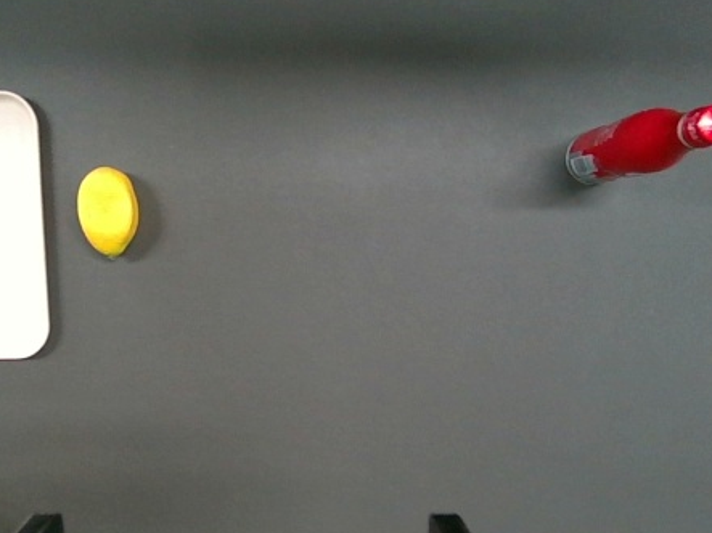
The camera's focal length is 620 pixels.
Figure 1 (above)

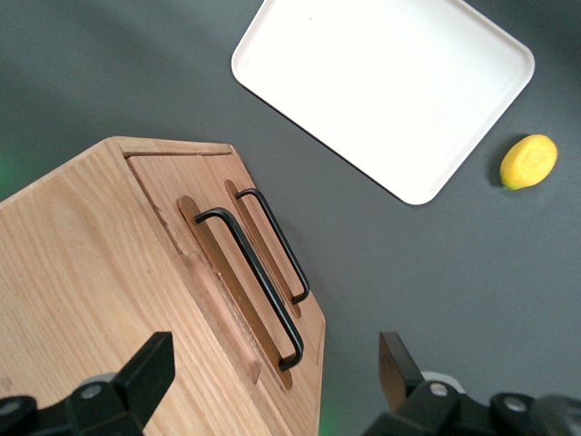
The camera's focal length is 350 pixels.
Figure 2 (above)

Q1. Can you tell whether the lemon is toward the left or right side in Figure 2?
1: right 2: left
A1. 1

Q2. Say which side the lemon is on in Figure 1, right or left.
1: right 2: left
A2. 2

